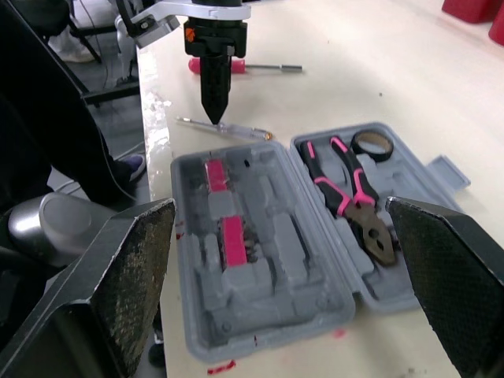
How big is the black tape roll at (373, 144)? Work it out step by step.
True size ≈ 4.2 cm
Endpoints: (354, 137), (391, 152)
Apparent size = sqrt((391 - 354)^2 + (152 - 137)^2) = 40 px
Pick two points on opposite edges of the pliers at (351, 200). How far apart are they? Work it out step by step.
True size ≈ 4.5 cm
Endpoints: (330, 212), (372, 189)
Apparent size = sqrt((372 - 330)^2 + (212 - 189)^2) = 48 px
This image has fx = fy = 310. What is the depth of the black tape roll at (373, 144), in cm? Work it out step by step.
Depth = focal length * true size / apparent size = 310 * 4.2 / 40 = 32.5 cm
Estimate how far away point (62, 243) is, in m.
0.375
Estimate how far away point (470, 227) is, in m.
0.070
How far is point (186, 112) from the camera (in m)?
0.416
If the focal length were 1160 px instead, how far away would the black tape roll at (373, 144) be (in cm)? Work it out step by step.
Depth = focal length * true size / apparent size = 1160 * 4.2 / 40 = 121.8 cm
